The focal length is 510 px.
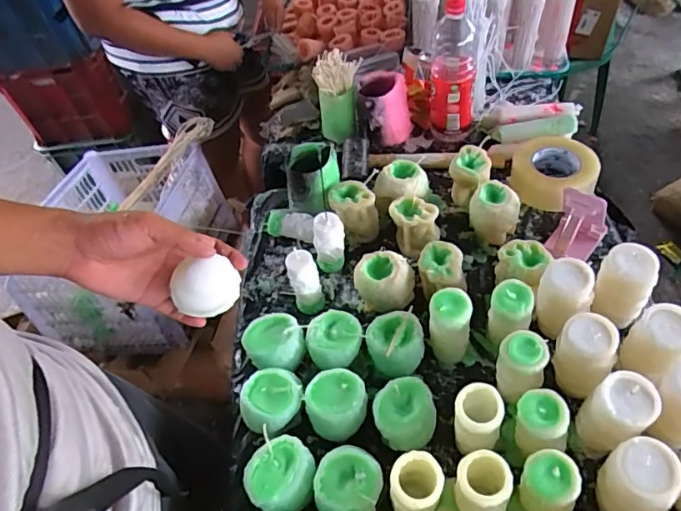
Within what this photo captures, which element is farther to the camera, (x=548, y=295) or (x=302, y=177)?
(x=302, y=177)

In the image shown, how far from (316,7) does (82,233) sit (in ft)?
2.980

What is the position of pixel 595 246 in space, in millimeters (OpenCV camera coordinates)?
(388, -14, 753)

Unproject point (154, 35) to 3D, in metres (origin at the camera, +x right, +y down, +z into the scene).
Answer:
(-0.364, -0.435, 1.044)

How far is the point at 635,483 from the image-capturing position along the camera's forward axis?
1.492 ft

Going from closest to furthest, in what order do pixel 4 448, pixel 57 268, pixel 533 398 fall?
1. pixel 4 448
2. pixel 57 268
3. pixel 533 398

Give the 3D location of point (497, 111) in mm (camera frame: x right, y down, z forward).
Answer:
(296, -271, 945)

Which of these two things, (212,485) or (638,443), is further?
(212,485)

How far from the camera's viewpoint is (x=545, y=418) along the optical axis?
1.686 feet

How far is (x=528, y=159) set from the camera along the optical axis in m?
0.811

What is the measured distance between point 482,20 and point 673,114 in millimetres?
1541

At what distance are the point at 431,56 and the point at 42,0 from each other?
1.116 metres

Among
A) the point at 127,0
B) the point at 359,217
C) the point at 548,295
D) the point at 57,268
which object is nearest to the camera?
the point at 57,268

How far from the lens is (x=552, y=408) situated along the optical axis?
1.692ft

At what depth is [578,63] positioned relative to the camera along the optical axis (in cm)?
158.5

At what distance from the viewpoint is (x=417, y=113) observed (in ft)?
3.198

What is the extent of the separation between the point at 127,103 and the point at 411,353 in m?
1.372

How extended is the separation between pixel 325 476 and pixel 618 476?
288 millimetres

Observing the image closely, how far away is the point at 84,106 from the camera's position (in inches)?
64.49

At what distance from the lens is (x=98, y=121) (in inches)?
65.65

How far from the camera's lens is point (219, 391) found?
1.301 meters

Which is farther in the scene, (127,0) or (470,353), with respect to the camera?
(127,0)

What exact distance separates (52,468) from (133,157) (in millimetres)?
913
